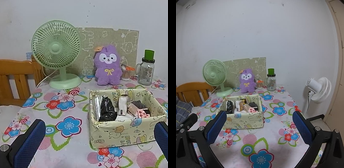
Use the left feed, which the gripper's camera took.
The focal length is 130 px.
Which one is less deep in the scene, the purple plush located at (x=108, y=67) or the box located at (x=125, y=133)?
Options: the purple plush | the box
the box
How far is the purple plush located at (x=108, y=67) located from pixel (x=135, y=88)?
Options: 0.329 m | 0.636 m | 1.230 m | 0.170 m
0.170 m
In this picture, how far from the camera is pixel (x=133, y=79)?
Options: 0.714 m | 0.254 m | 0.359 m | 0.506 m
0.714 m
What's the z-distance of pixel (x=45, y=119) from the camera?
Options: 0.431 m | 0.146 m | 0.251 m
0.431 m
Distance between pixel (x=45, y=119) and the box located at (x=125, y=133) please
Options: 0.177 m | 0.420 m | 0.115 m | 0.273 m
0.273 m
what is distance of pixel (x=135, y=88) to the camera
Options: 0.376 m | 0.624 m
0.624 m
